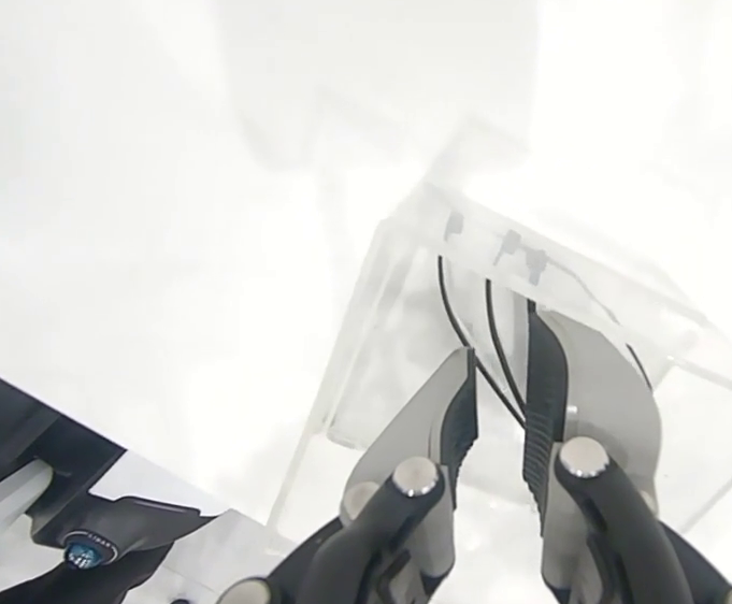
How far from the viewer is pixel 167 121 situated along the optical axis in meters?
0.13

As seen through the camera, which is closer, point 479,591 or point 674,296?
point 674,296

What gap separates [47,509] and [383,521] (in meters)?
0.81

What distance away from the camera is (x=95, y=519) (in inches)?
26.90

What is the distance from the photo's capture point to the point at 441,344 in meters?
0.14

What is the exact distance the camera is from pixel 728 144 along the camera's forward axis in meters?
0.10

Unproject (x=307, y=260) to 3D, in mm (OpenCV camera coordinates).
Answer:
(-13, -10, 140)

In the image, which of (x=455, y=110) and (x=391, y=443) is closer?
(x=391, y=443)

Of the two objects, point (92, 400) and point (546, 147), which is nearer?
point (546, 147)

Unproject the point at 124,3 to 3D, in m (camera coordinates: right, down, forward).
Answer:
(-0.047, -0.062, 0.126)

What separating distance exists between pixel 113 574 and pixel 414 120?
0.84 m

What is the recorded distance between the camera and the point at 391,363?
146mm

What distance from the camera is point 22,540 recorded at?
1354 millimetres

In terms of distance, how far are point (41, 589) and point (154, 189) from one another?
800mm

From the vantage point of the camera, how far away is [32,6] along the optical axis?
0.13 m

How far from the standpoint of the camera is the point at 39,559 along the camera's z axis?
137.7 cm

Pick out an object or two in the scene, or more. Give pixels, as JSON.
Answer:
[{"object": "small clear plastic box", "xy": [714, 353]}]

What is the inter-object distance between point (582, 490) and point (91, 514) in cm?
74.6
